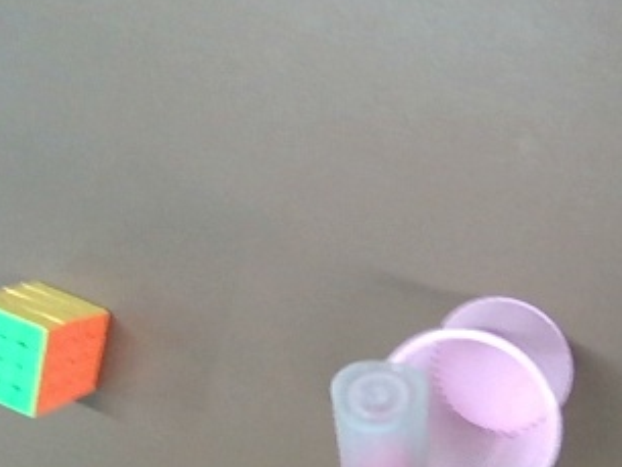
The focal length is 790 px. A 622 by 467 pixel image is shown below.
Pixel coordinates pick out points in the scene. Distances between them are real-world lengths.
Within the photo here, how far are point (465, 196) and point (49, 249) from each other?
11.35 inches

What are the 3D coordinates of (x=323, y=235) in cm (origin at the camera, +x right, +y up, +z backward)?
(0.9, -0.2, -48.3)

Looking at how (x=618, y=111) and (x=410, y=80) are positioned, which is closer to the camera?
(x=618, y=111)

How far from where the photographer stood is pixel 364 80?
0.46m

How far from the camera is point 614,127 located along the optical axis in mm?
409

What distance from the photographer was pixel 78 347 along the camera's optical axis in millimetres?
531

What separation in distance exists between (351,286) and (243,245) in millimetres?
75

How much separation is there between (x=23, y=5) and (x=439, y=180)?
297mm

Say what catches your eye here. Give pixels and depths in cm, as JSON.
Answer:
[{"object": "coloured puzzle cube", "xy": [33, 349], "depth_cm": 50.4}, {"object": "pink marker", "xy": [384, 445], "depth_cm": 13.0}, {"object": "pale pink cup", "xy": [482, 419], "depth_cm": 44.6}]

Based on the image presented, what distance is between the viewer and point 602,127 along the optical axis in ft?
1.35

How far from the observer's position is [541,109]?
42.4 centimetres

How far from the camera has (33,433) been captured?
58.8 cm

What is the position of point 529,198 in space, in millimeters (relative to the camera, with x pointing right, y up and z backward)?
(122, 20, -431)

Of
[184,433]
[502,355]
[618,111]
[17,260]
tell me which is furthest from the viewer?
[17,260]

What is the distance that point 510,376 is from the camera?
1.427 ft

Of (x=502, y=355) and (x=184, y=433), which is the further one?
(x=184, y=433)

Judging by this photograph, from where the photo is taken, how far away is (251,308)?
50.8cm

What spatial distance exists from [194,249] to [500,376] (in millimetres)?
210
